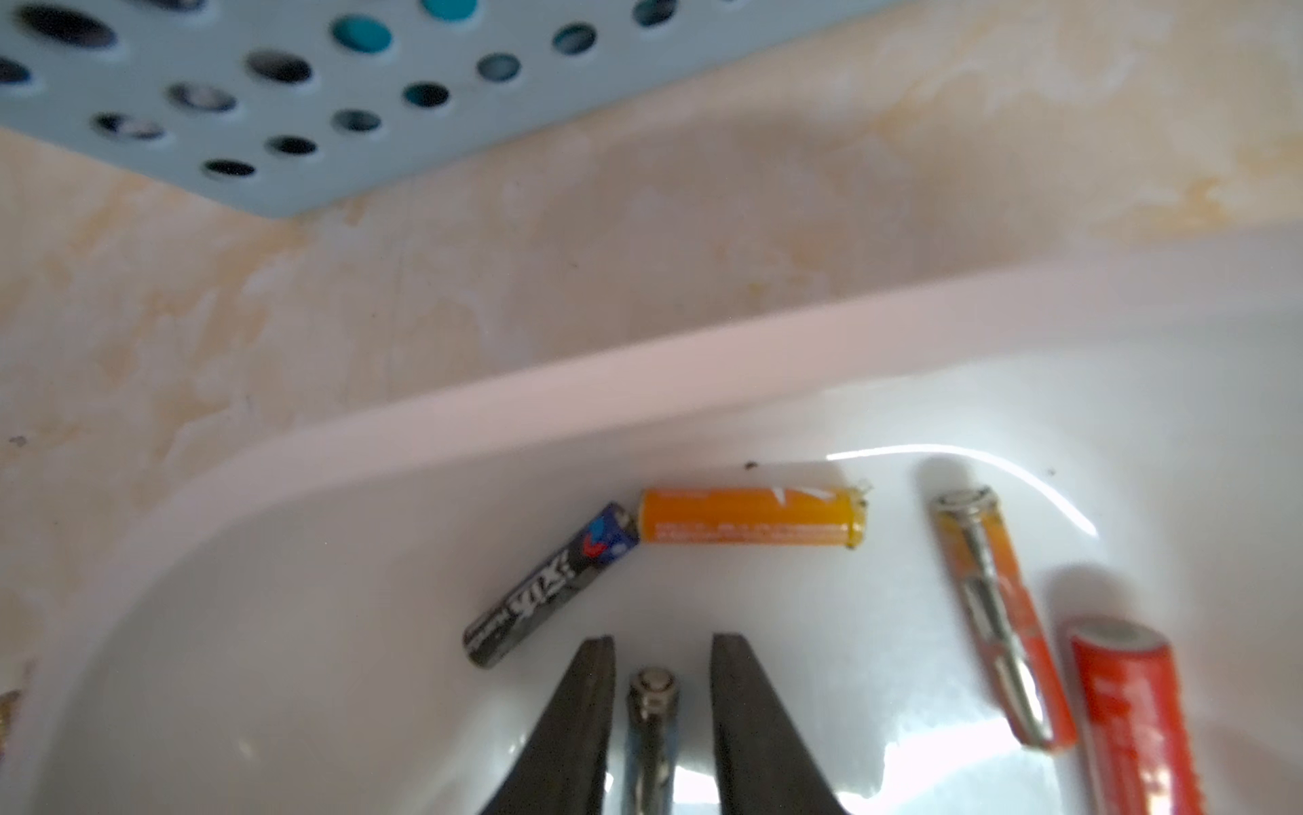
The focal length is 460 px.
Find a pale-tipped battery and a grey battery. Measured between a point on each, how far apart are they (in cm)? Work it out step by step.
Pale-tipped battery: pixel (599, 545), depth ≈ 9.6 cm
Grey battery: pixel (653, 686), depth ≈ 9.6 cm
Offset across the image ≈ 3.0 cm
Depth offset = 9.6 − 9.6 = 0.0 cm
Distance = √(offset across the image² + depth offset²) = √(3.0² + 0.0²) = 3.0 cm
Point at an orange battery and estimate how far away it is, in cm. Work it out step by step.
Location: (784, 516)
Edges: (639, 513), (865, 517)
Size in the image = √((865 − 639)² + (517 − 513)²) = 226 px
True size ≈ 4.4 cm
Depth = focal length × true size / size in the image = 460 × 4.4 / 226 = 9.0 cm
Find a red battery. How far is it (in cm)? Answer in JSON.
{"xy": [1142, 762], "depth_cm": 8.0}
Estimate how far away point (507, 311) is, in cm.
10.7
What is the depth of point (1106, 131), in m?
0.09
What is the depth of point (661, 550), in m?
0.10
